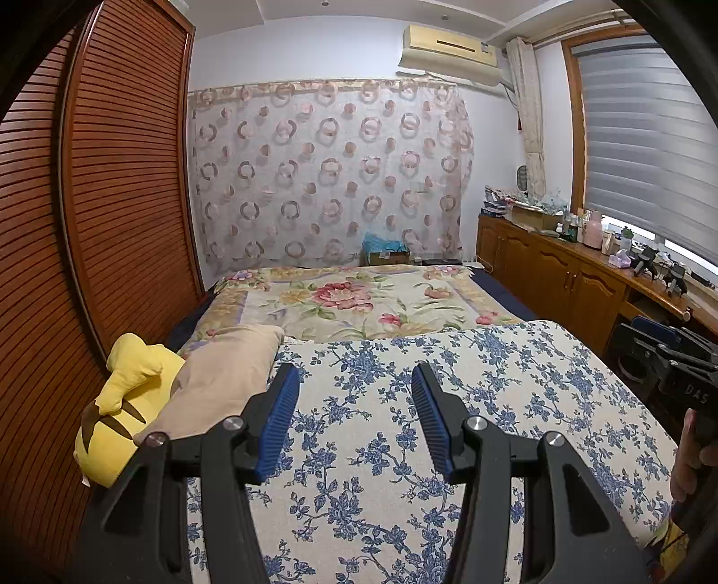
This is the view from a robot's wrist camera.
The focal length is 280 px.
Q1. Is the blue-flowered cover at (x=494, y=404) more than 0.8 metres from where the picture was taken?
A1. No

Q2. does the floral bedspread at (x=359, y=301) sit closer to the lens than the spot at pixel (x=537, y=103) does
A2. Yes

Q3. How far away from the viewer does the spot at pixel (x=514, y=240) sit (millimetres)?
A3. The camera is 1764 millimetres from the spot at pixel (x=514, y=240).

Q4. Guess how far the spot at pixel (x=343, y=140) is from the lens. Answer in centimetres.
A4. 183.3 centimetres, roughly.

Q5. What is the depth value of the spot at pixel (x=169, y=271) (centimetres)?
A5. It's roughly 91.9 centimetres from the lens.

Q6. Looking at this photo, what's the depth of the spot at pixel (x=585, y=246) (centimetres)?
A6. 130.9 centimetres, roughly.

